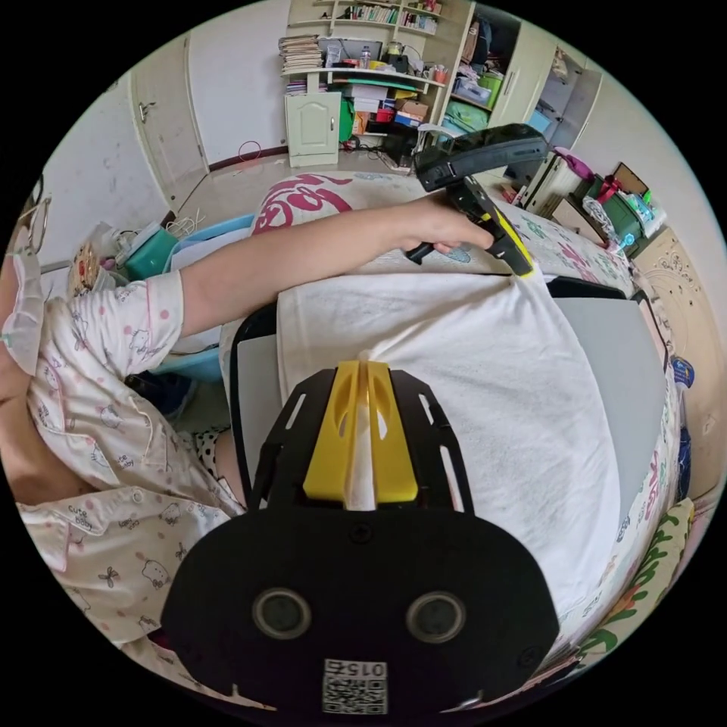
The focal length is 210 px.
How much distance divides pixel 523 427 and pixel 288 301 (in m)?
0.37

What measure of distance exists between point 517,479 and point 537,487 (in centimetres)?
3.6

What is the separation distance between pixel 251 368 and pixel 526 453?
0.38 meters

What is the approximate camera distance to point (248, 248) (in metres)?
0.27

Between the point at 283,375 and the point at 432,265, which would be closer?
the point at 283,375

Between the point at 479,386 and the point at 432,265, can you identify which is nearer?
the point at 479,386

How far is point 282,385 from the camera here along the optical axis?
25.2 centimetres

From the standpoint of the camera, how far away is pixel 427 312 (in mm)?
301

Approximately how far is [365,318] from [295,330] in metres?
0.10

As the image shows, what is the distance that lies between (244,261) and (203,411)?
49.70 inches

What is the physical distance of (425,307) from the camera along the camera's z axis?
30.5 centimetres

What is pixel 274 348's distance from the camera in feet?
0.92

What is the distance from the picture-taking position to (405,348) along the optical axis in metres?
0.26

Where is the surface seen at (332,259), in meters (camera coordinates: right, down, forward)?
(-0.043, -0.167, 0.301)

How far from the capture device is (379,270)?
1.104ft

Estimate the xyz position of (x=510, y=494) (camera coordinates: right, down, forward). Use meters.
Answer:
(0.180, 0.151, 0.192)

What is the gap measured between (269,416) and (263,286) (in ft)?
0.65

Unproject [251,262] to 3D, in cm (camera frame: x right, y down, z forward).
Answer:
(-16.5, -15.9, 27.2)

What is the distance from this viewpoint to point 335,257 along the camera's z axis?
0.985ft

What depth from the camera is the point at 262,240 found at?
273mm
